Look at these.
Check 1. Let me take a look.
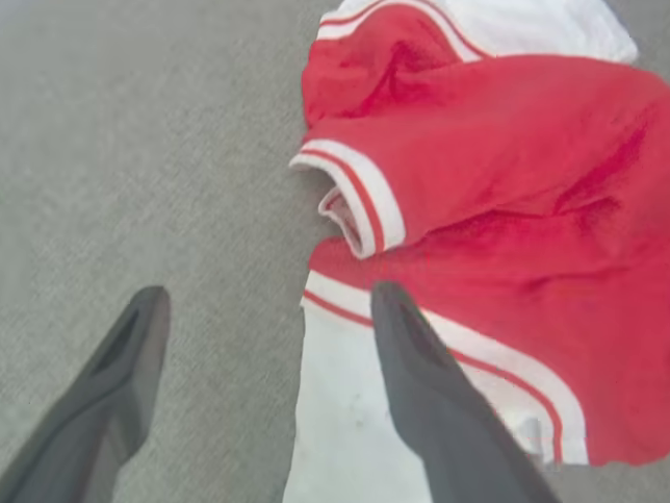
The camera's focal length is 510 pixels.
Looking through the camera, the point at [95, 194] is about 10.5 inches away.
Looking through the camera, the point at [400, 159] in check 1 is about 7.6 inches away.
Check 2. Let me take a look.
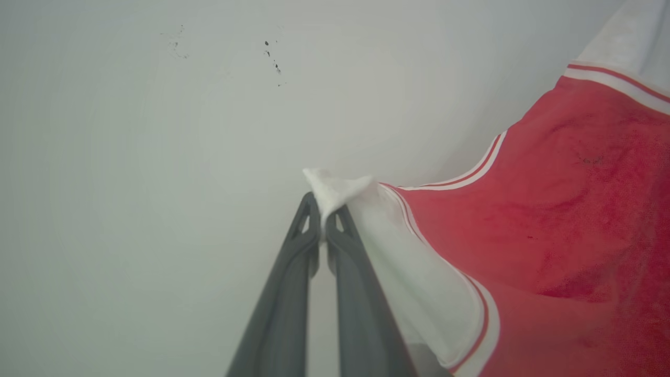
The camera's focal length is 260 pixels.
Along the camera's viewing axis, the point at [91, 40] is 10.4 inches out.
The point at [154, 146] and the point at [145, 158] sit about 0.8 inches from each other.
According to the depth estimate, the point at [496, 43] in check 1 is 10.7 inches from the camera.
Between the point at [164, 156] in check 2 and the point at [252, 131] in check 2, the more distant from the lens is the point at [252, 131] in check 2.
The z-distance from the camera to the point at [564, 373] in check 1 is 7.9 inches.
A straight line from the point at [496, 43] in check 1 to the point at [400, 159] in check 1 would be 4.9 inches long.
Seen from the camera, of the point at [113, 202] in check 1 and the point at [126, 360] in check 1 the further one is the point at [113, 202] in check 1.
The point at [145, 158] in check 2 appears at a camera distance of 12.0 inches.
